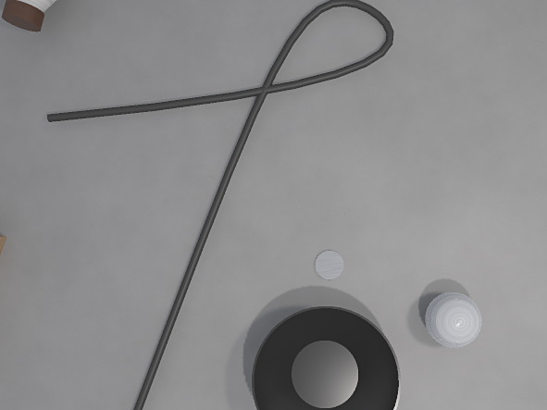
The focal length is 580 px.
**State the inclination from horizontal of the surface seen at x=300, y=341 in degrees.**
43°

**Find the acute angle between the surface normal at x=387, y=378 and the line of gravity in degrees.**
48°

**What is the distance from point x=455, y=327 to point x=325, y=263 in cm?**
11.5 centimetres

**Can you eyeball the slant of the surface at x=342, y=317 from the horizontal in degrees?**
49°

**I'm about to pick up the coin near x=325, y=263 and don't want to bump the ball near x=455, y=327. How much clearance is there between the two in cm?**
7.4 centimetres

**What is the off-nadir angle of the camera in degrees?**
7°

